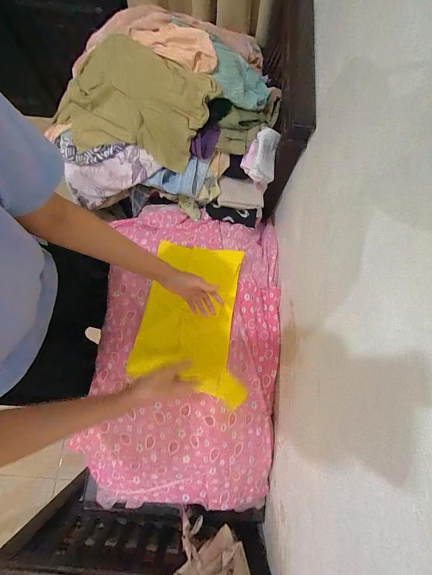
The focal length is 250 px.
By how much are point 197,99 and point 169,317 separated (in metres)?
0.554

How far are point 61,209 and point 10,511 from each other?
1336 millimetres

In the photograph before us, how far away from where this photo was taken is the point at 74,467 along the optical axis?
1.151 m

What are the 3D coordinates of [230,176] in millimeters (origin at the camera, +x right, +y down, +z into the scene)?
(40, -319, 731)

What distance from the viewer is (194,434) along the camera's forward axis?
576mm

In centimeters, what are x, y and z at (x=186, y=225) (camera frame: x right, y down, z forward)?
(-8.9, -19.1, 77.9)

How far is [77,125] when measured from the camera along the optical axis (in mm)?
732

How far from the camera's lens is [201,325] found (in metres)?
0.629

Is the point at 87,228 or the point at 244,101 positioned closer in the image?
the point at 87,228

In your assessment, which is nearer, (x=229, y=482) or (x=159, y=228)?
(x=229, y=482)

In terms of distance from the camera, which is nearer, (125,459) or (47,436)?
(47,436)

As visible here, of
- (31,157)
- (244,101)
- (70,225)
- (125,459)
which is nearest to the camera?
(31,157)

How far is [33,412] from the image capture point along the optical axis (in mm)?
356

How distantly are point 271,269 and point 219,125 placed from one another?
430 millimetres

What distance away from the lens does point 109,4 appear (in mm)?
1035

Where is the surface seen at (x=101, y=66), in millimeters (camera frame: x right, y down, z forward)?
(-318, -614, 708)

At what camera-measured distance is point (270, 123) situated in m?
0.762

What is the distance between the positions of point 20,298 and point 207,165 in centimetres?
56.2

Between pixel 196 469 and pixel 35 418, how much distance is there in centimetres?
39.6

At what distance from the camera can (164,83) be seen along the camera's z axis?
25.60 inches

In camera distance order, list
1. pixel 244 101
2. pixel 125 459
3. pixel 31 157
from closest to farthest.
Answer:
pixel 31 157, pixel 125 459, pixel 244 101

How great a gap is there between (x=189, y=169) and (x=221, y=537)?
3.058 feet

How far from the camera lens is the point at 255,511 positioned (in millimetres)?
708
